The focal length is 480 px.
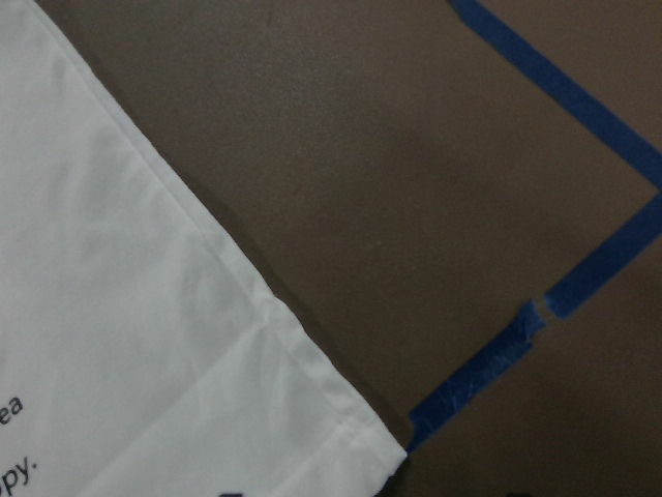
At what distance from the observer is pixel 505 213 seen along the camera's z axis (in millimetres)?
170

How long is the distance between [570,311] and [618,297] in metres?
0.016

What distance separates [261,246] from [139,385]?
0.230 ft

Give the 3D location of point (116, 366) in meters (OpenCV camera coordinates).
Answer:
(-0.084, 0.046, 0.186)

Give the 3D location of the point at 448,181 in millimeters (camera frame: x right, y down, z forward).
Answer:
(43, -24, 177)

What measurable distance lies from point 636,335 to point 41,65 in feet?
0.889

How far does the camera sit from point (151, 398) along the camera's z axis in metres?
0.180

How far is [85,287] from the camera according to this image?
19.6 centimetres

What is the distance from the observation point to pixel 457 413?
0.522 feet

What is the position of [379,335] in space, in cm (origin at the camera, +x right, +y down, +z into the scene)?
(1.7, 3.2, 17.0)

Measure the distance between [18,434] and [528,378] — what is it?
19.3 centimetres

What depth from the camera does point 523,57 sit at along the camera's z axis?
0.594 ft

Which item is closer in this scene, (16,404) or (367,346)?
(367,346)

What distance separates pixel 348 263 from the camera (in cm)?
17.8

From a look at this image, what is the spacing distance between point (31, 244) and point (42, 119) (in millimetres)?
59

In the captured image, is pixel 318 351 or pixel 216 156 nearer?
pixel 318 351

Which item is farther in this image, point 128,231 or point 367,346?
point 128,231

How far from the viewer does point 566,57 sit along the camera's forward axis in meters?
0.178

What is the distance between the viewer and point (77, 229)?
20.2 cm

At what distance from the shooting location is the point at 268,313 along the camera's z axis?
0.178 metres

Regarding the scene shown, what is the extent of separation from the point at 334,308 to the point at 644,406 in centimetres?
10.4
